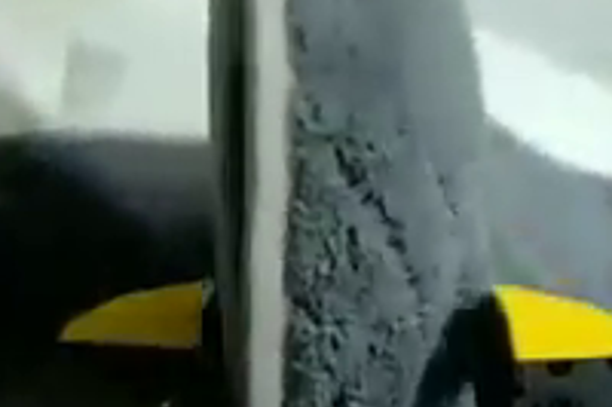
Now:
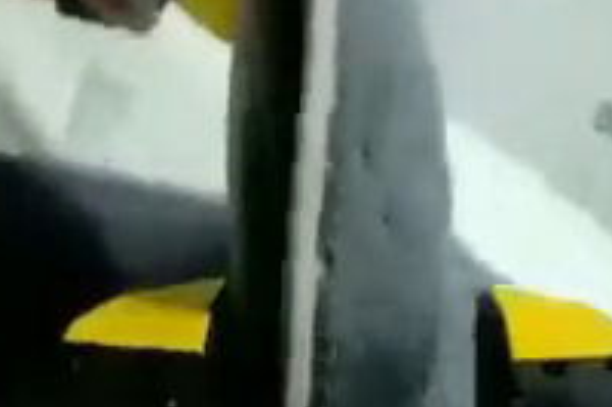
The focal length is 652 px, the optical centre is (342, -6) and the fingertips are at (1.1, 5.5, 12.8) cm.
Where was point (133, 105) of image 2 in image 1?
[125, 74]
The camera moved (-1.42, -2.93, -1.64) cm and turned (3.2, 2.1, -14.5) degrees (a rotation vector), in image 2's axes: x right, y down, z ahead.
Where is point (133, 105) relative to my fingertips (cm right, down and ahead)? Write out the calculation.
Same point in image 1: (125, 74)
Lens distortion: too large to triangulate
Depth by eye ≈ 36.2 cm
Right of the camera ≈ -12.2 cm
Down from the camera ≈ 6.5 cm
From the fingertips = (right, down, depth) - fingertips = (-12.2, 6.5, 36.2) - (1.1, 5.5, 12.8) = (-13.3, 1.0, 23.4) cm
Would the fingertips close on that exact spot? no
